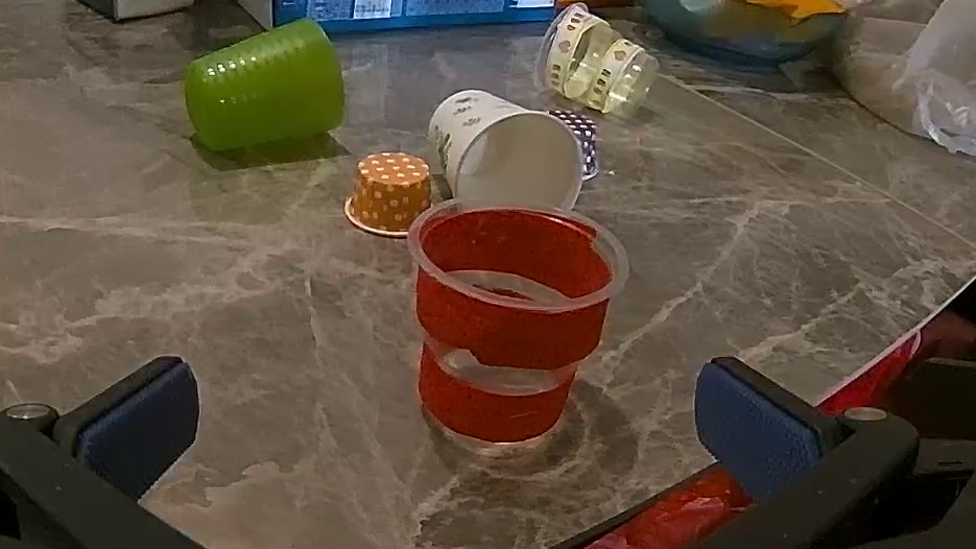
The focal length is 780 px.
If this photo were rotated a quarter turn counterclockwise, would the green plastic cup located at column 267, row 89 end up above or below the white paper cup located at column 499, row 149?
below
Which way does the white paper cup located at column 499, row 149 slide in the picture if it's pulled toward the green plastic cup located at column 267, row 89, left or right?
left
